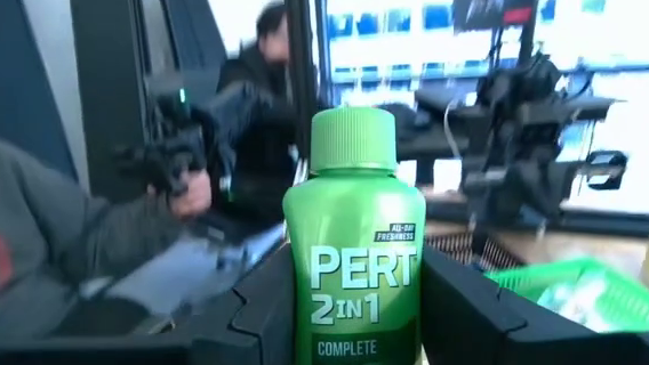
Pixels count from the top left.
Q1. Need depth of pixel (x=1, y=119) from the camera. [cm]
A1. ~169 cm

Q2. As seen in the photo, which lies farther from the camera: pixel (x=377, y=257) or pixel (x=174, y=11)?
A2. pixel (x=174, y=11)

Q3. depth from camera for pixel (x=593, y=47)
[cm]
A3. ~292 cm

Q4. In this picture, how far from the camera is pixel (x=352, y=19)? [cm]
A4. ~326 cm

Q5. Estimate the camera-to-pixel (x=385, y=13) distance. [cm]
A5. ~316 cm

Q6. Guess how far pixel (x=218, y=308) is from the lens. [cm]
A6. ~7 cm

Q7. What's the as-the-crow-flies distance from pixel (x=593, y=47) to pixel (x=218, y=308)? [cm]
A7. ~372 cm

